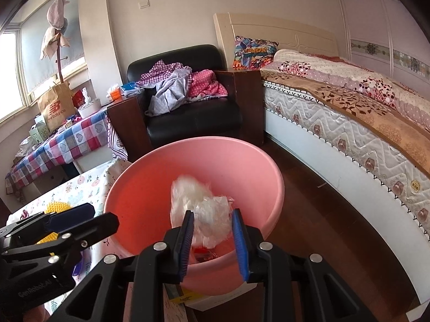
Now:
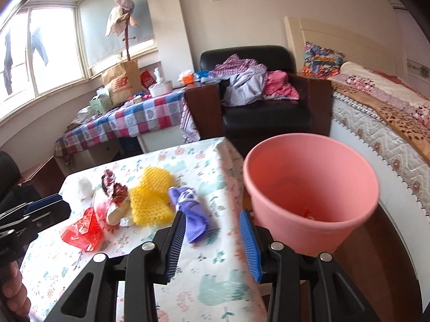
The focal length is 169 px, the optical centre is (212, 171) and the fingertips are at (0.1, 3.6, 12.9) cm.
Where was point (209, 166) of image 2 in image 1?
[98, 193]
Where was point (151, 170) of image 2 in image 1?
[52, 206]
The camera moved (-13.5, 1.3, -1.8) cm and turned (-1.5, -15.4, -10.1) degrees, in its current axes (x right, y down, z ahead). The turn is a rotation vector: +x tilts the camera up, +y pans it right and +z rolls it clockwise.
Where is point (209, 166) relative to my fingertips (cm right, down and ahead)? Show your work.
Same point in image 1: (98, 193)
Lens distortion: too large to triangulate
Depth by eye ≈ 33.0 cm
Right of the camera = (x − centre x) × depth ÷ focal length = (209 − 212) × 33.0 ÷ 169 = -0.6 cm
Down from the camera = (y − centre y) × depth ÷ focal length = (166 − 171) × 33.0 ÷ 169 = -1.0 cm
Offset = (right, down, depth) − fingertips = (-0.6, -1.0, 33.0) − (0.1, 3.6, 12.9) = (-0.7, -4.6, 20.1) cm
Would closing now pinch that exact spot? no
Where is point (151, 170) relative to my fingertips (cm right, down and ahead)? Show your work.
Same point in image 1: (52, 206)
Lens distortion: too large to triangulate
Depth by eye ≈ 30.3 cm
Right of the camera ≈ -11.5 cm
Down from the camera ≈ -0.1 cm
Offset = (right, down, depth) − fingertips = (-11.5, -0.1, 30.3) − (0.1, 3.6, 12.9) = (-11.6, -3.7, 17.4) cm
Would closing now pinch that exact spot? no
